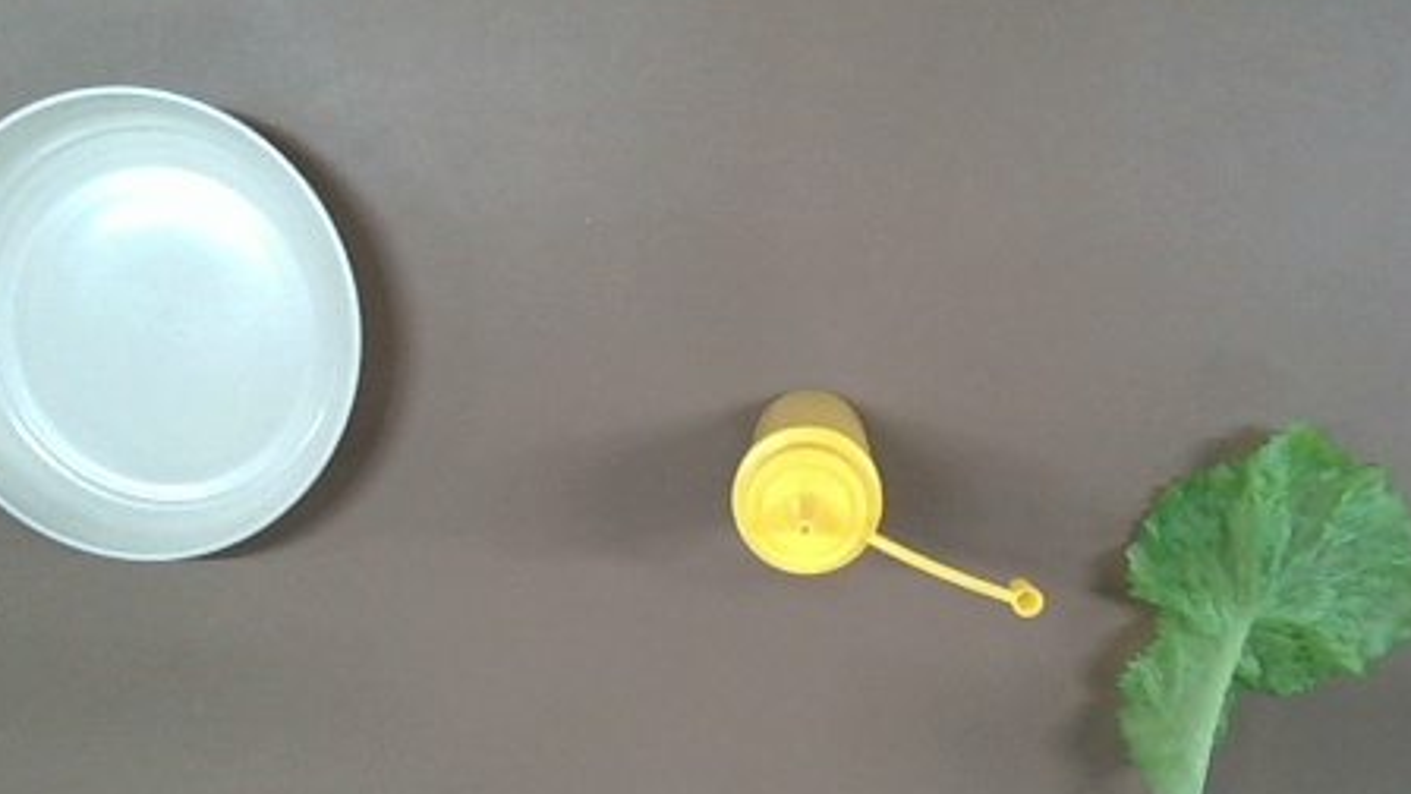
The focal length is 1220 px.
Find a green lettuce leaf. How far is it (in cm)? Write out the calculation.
Pixel: (1273, 559)
Endpoints: (1121, 709), (1389, 479)
Size in pixels = √((1389 - 1121)² + (709 - 479)²) = 353 px
Physical size ≈ 14.5 cm
Depth = focal length × physical size / size in pixels = 1220 × 14.5 / 353 = 50.1 cm
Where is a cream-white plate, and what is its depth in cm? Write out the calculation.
Pixel: (130, 304)
Endpoints: (133, 89), (133, 556)
Size in pixels = 556 - 89 = 467 px
Physical size ≈ 19.8 cm
Depth = focal length × physical size / size in pixels = 1220 × 19.8 / 467 = 51.7 cm
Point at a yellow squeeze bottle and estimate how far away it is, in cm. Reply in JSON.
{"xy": [804, 493], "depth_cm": 37.1}
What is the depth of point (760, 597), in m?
0.533
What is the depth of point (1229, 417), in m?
0.511
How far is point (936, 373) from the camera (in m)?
0.515
